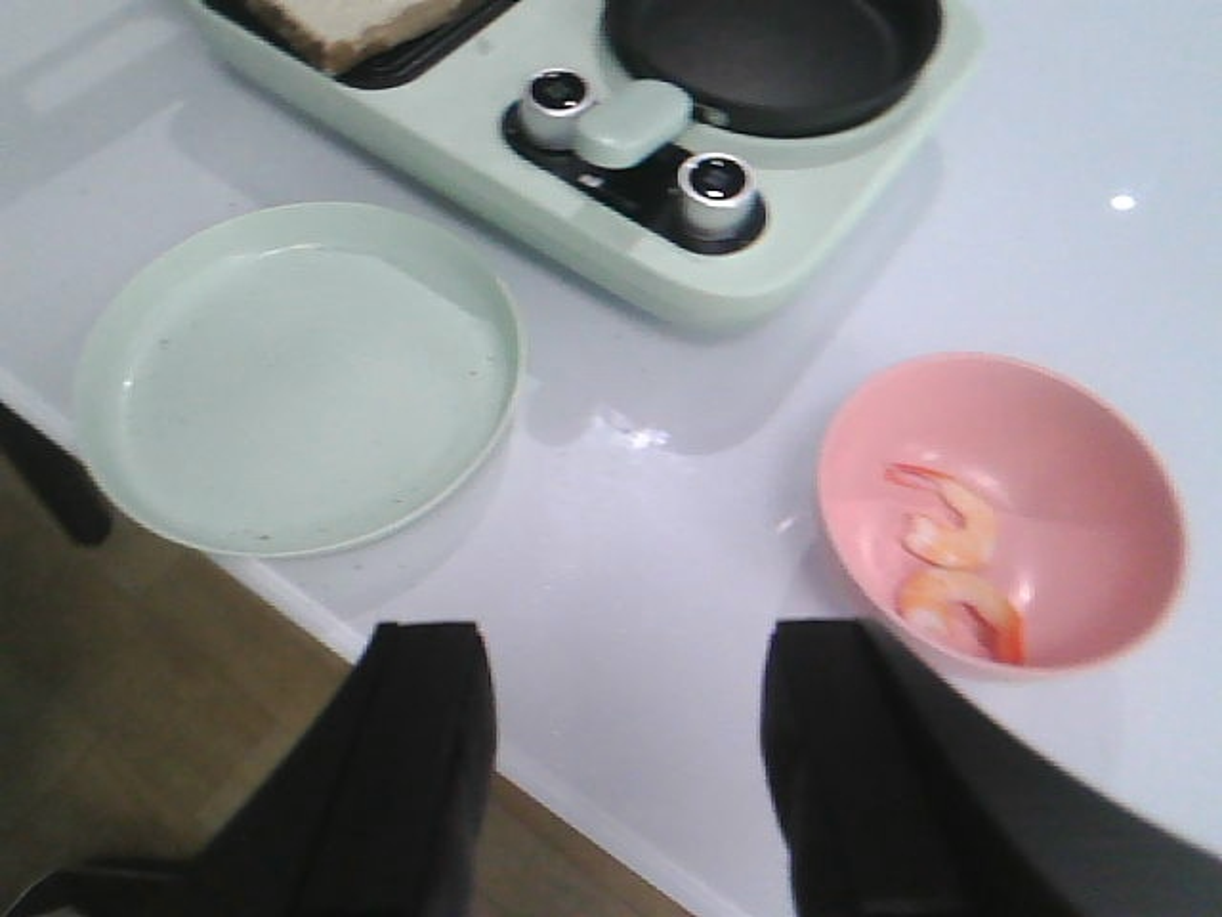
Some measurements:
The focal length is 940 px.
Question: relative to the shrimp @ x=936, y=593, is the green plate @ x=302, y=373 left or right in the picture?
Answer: Left

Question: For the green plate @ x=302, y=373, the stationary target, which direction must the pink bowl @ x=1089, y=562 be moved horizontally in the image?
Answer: Left

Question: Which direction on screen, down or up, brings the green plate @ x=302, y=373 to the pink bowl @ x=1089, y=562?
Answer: Down

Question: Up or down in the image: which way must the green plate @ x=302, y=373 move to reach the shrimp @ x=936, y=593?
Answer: Down

